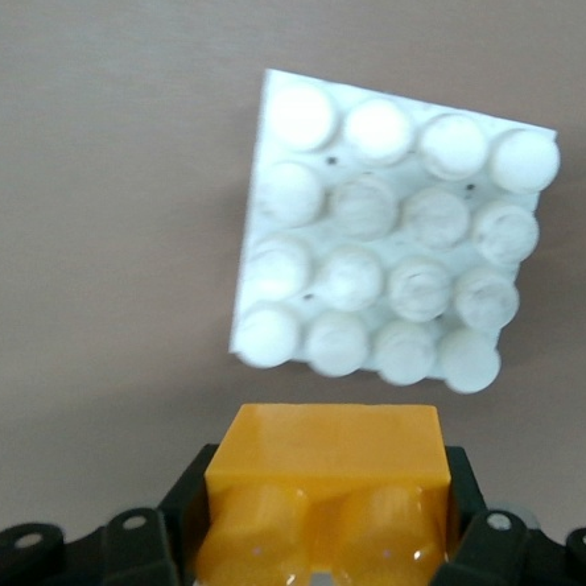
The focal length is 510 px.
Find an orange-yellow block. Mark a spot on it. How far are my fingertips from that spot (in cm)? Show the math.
Where the fingertips would meet: at (333, 468), depth ≈ 16.4 cm
Orange-yellow block: at (337, 487), depth ≈ 12.8 cm
Ahead = object depth − fingertip depth = 12.8 − 16.4 = -3.6 cm
Right of the fingertips ≈ 0.3 cm
Down from the fingertips ≈ -0.9 cm
Straight-line distance = √(ahead² + right² + down²) = √((-3.6)² + 0.3² + (-0.9)²) = 3.7 cm
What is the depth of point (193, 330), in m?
0.244
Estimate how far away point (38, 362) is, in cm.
24.0
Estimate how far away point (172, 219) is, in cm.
22.7
